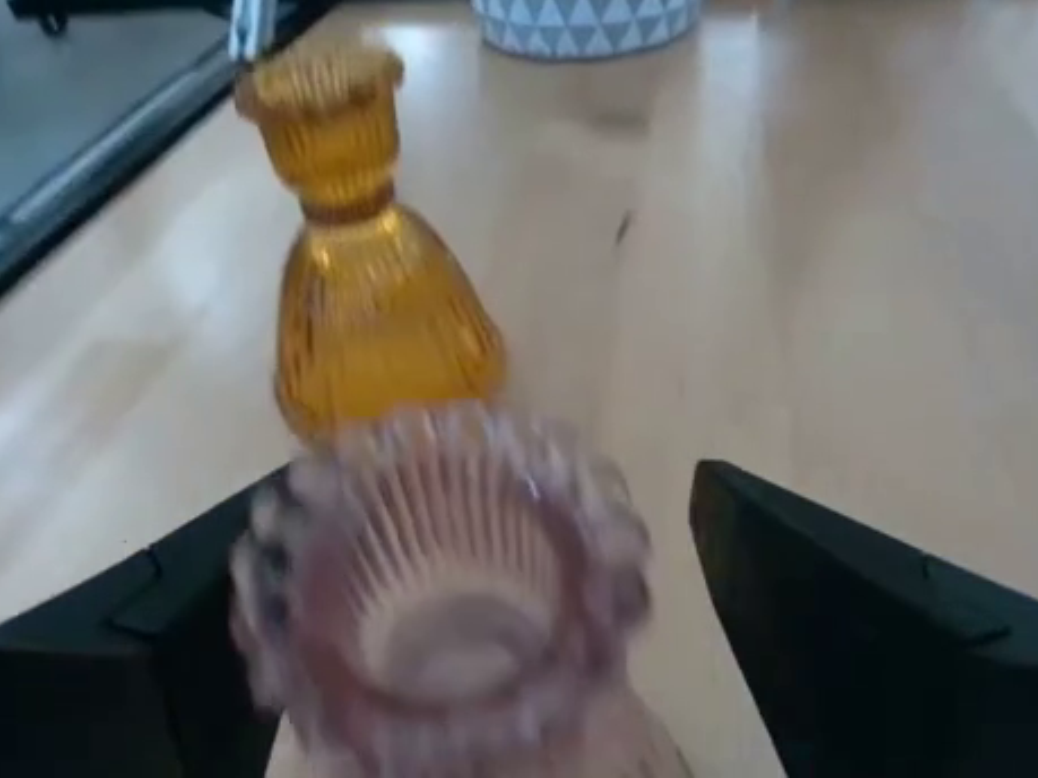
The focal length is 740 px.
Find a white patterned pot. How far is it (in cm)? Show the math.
Pixel: (559, 10)
Endpoints: (476, 11), (697, 11)
Apparent span = 697 - 476 = 221 px
Actual span ~ 11.5 cm
Depth = focal length * actual span / apparent span = 740 * 11.5 / 221 = 38.5 cm
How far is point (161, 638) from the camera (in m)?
0.06
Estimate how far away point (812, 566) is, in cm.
7.8
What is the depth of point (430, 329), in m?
0.19
